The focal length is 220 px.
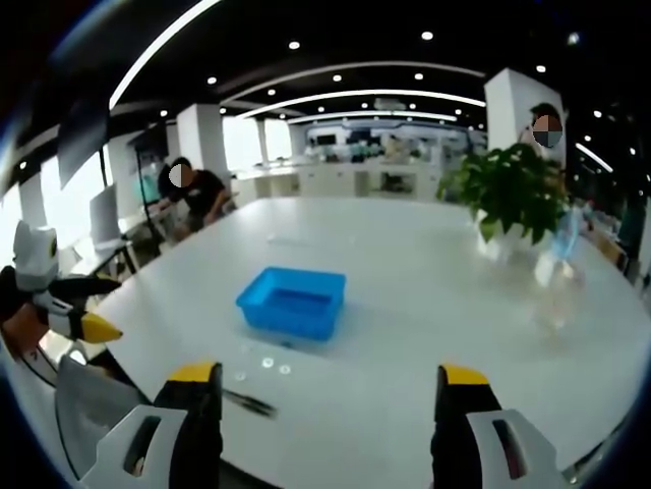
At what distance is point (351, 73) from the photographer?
2688mm

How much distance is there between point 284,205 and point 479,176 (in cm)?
91.9

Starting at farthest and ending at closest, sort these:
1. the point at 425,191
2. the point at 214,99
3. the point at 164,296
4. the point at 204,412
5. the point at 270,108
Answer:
the point at 270,108 > the point at 214,99 > the point at 425,191 > the point at 164,296 > the point at 204,412

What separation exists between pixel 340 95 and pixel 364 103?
953mm

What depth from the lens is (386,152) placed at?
4.11 meters

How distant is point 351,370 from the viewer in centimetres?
27.8

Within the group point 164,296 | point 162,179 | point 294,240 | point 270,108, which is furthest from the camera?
point 270,108

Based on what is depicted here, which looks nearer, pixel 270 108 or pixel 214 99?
pixel 214 99

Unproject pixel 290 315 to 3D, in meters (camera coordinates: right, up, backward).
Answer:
(-0.058, -0.086, -0.324)

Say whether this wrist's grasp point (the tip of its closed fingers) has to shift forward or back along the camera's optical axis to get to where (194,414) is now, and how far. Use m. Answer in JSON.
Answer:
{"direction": "back", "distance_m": 0.069}

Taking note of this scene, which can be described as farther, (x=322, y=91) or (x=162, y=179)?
(x=322, y=91)

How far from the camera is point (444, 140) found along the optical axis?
4023 mm

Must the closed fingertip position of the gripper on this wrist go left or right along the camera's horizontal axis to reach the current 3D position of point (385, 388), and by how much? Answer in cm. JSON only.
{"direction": "right", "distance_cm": 7.2}

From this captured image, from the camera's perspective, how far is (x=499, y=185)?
361 millimetres

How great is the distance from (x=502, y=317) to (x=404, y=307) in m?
0.21

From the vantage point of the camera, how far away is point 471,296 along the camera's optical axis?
1.244 ft

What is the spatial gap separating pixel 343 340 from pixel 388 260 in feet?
0.91

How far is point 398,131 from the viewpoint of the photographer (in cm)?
425.1

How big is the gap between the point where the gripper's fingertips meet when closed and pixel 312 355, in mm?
200

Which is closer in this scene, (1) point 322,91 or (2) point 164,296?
(2) point 164,296

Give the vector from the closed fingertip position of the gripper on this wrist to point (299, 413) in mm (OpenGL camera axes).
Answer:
(-39, -132, -97)

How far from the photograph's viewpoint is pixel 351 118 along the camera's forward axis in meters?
4.32

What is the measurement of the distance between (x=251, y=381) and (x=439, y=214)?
91.4 cm

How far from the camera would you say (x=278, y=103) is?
3672 mm

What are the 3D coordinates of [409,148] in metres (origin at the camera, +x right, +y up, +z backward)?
(1.827, 2.487, -4.132)

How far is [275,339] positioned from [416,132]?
539.5 cm

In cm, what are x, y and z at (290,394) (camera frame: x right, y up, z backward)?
(-5.0, -18.0, -24.6)
